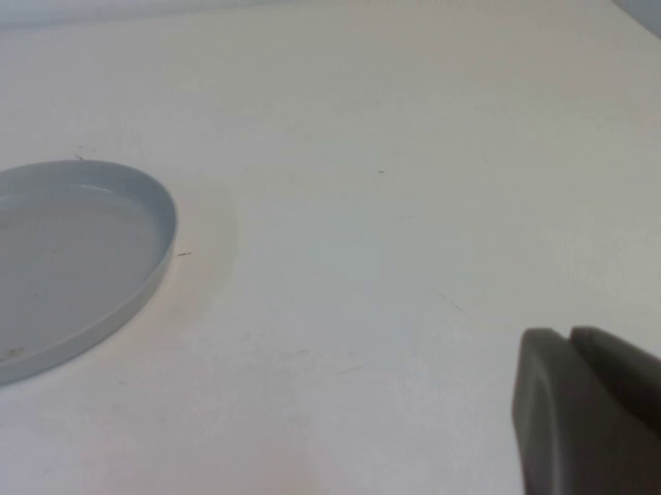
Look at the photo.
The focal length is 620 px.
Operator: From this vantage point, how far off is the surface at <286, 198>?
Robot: 0.418 metres.
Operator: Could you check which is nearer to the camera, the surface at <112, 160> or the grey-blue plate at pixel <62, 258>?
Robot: The grey-blue plate at pixel <62, 258>.
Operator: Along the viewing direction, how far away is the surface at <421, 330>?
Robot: 0.315 metres.
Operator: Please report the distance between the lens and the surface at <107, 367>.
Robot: 0.307 metres.
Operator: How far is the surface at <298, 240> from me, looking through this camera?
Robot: 0.380 metres.
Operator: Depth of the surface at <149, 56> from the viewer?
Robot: 0.644 metres.
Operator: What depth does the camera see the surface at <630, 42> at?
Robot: 0.598 metres.
